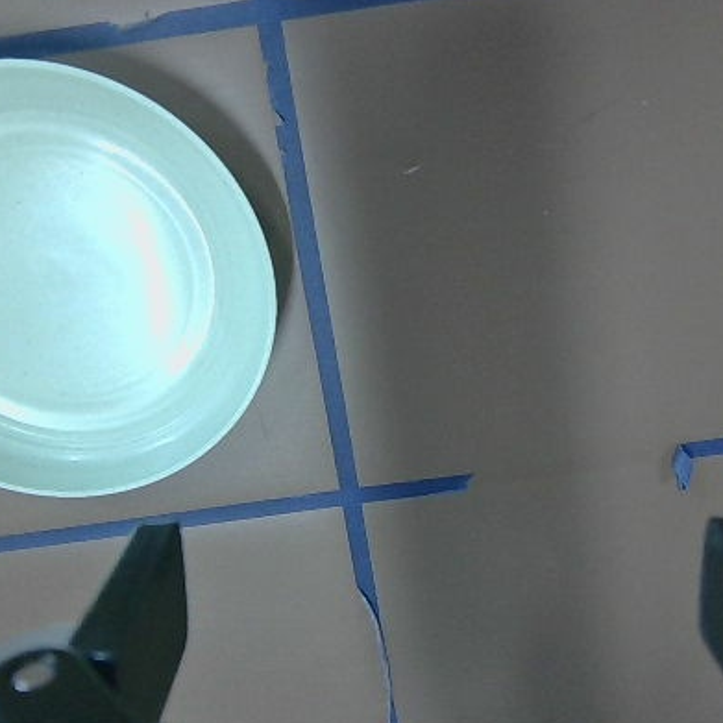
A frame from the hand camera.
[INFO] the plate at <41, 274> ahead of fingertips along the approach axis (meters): 0.228
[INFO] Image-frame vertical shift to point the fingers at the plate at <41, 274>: up
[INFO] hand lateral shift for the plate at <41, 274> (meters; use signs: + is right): -0.166
